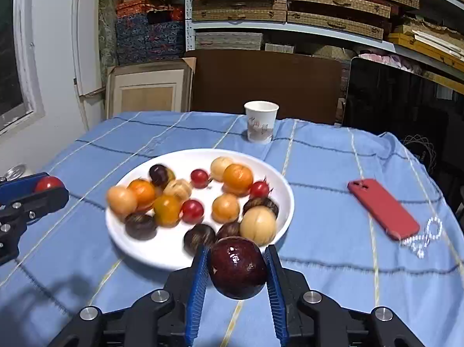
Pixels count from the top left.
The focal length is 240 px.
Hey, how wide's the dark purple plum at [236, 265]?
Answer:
approximately 2.6 cm
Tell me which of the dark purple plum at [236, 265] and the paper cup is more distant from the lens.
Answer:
the paper cup
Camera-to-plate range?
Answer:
approximately 27.1 cm
